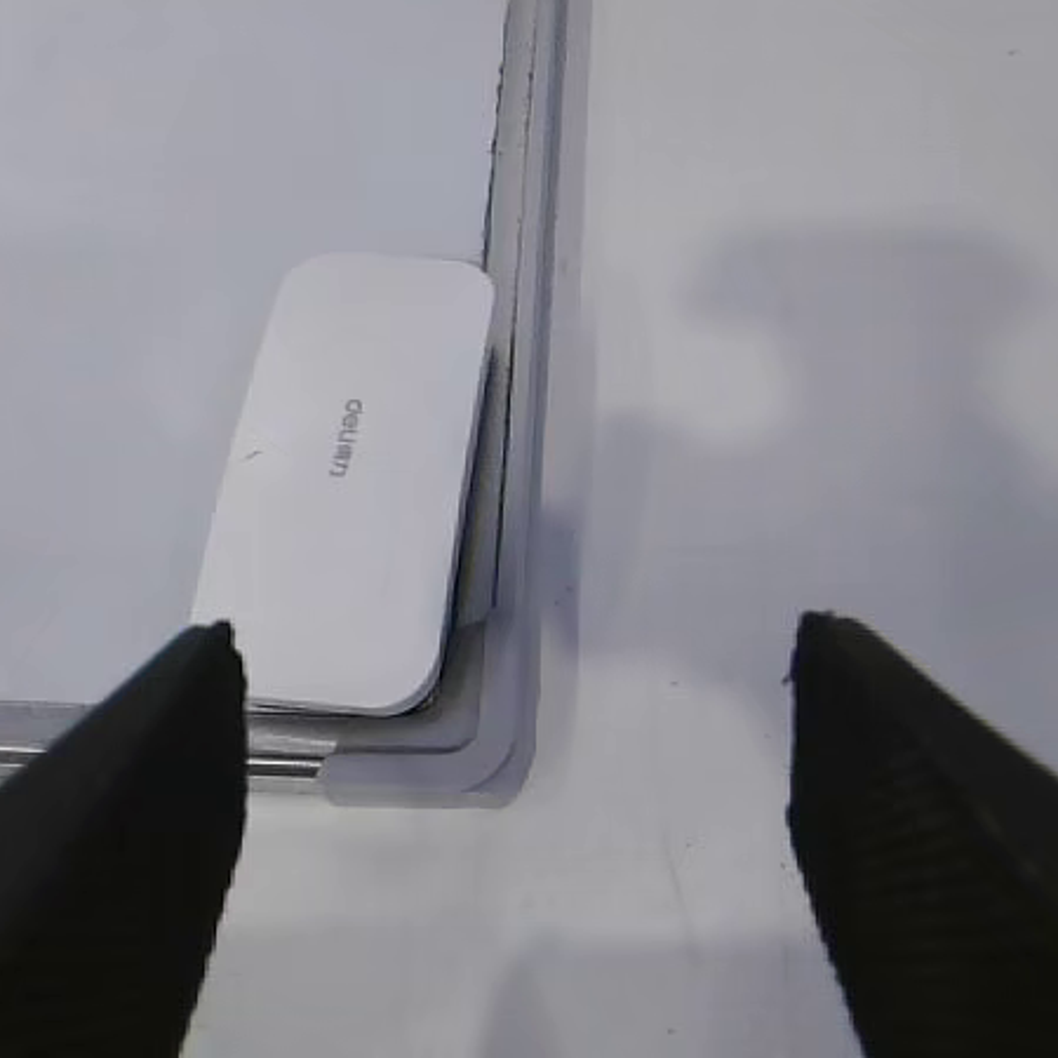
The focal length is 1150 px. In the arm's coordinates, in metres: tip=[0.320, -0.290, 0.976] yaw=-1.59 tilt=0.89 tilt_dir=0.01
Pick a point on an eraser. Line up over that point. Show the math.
Eraser: at (356, 478)
Spot straight below the gripper: (525, 879)
Error right in the picture ~ -0.041 m
Error up in the picture ~ 0.090 m
Picture right, in the arm's axes = (cos(yaw), sin(yaw)) = (cos(-1.59), sin(-1.59)) = (-0.019, -1.000)
Picture up, in the arm's axes = (-sin(yaw), cos(yaw)) = (1.000, -0.019)
Move = error right * picture right + error up * picture up = -0.041 * (-0.019, -1.000) + 0.090 * (1.000, -0.019) = (0.091, 0.039) m
Goal = tip + move = (0.320, -0.290) + (0.091, 0.039) = (0.411, -0.251) m
Length of the move = sqrt(0.091**2 + 0.039**2) = 0.099 m
Lined up to begin with (within 0.02 m)? 0.099 >= 0.02, so no
